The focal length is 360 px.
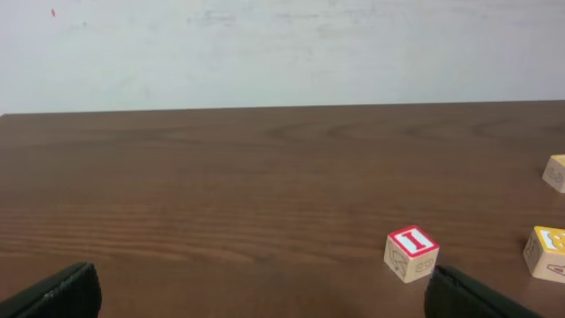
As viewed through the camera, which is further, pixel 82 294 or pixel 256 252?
pixel 256 252

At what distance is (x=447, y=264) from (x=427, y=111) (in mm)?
331

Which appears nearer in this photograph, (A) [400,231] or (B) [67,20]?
(A) [400,231]

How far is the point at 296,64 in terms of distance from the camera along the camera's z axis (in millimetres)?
618

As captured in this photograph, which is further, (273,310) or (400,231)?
(400,231)

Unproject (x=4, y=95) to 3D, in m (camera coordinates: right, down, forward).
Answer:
(-0.551, -0.125, 0.666)

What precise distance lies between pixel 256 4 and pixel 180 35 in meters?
0.140

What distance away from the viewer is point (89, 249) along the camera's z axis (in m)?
0.336

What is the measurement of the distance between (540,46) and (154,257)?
0.654 meters

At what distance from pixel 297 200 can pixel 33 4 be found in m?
0.575

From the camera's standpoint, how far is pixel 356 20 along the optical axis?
0.581 metres

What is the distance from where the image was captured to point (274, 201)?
15.55 inches

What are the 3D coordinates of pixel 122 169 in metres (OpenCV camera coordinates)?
(-0.213, 0.014, 0.461)

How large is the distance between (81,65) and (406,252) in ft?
2.074

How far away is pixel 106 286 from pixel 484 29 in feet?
2.086

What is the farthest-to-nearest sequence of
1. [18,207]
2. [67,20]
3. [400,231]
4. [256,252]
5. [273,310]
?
[67,20]
[18,207]
[256,252]
[400,231]
[273,310]

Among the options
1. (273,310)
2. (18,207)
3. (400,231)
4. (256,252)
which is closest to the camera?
(273,310)

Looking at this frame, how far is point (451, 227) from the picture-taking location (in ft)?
1.162

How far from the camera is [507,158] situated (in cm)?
45.9

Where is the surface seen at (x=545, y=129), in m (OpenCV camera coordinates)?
(0.367, -0.041, 0.518)

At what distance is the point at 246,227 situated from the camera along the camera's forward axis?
0.360 meters

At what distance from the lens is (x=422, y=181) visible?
421 millimetres

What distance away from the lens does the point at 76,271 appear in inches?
3.25
